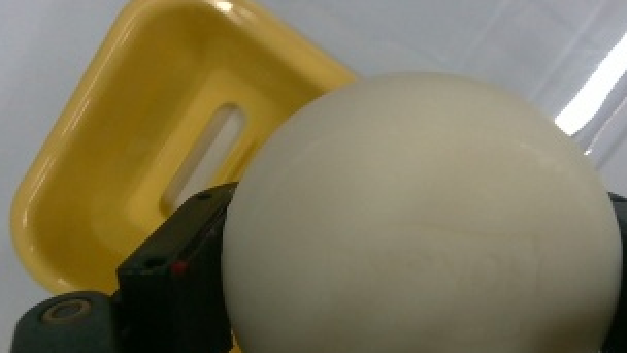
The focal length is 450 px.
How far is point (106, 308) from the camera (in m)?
0.066
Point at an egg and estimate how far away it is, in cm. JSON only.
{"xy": [421, 240], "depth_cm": 6.7}
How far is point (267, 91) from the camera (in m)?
0.141
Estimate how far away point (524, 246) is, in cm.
6.9
